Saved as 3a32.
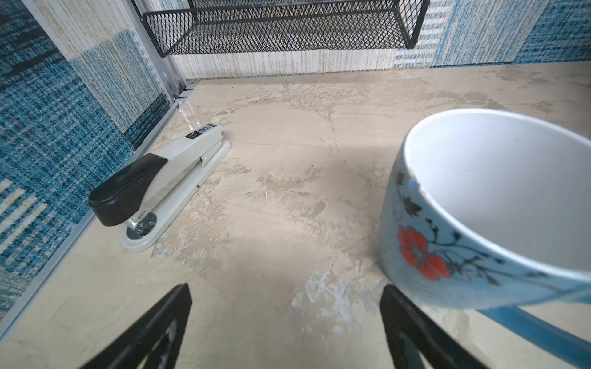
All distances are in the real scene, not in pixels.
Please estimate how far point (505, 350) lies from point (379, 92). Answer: Around 0.301 m
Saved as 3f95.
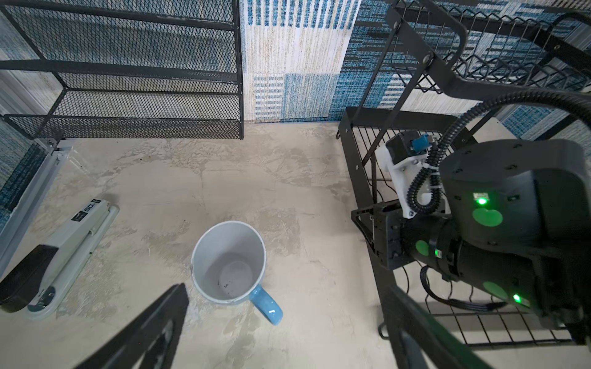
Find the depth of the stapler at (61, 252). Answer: Around 0.268 m
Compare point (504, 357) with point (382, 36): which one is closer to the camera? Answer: Point (504, 357)
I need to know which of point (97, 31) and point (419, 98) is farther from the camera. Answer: Point (419, 98)
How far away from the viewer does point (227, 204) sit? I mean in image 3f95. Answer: Around 0.376 m
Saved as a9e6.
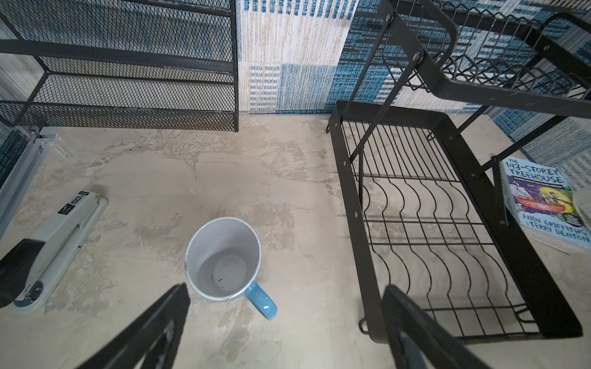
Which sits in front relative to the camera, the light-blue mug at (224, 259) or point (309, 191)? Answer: The light-blue mug at (224, 259)
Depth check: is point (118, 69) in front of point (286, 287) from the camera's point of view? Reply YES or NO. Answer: NO
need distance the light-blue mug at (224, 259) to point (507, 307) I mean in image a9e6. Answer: Around 0.450 m
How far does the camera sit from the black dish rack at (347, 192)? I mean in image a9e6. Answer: Around 0.378 m
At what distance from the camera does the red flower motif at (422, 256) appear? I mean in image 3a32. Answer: Around 0.095 m
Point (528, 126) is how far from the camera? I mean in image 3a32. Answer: Around 0.103 m
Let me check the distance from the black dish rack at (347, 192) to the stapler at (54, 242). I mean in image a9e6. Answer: Around 0.427 m
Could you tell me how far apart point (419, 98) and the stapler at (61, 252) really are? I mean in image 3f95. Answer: Around 0.770 m
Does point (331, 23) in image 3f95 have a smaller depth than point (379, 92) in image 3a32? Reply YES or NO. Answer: NO
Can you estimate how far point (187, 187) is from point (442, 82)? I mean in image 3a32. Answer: Around 0.398 m
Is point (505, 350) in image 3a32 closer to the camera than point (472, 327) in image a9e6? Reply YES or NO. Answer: YES
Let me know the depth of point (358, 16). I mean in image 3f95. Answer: Around 0.393 m
